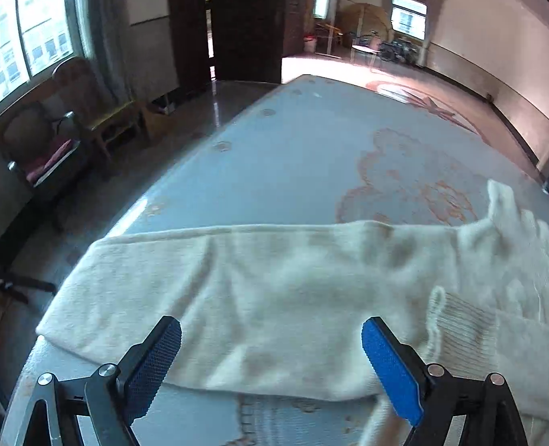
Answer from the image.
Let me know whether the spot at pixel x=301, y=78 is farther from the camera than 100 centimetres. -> no
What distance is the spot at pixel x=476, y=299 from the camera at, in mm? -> Close to 154 millimetres.
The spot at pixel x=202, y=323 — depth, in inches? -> Looks like 5.7 inches.
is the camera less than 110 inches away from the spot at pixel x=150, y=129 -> yes
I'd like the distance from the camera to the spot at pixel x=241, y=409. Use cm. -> Estimated at 11.0 centimetres.
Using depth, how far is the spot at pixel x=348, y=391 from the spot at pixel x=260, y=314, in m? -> I get 0.075 metres.
